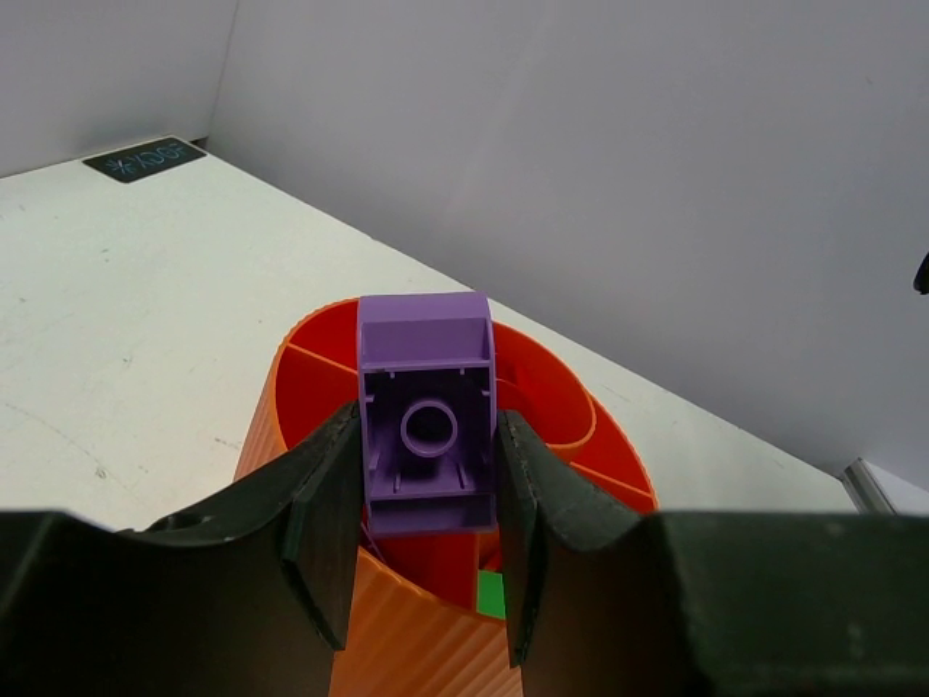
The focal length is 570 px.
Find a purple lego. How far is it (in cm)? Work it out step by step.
Pixel: (427, 392)
Opposite edges: (424, 296), (432, 532)
Apparent span = sqrt((432 - 424)^2 + (532 - 296)^2) = 236 px
Physical span: about 5.5 cm
Depth = focal length * physical span / apparent span = 570 * 5.5 / 236 = 13.3 cm
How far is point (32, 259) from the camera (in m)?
0.301
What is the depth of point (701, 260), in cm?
52.4
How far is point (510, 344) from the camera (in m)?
0.216
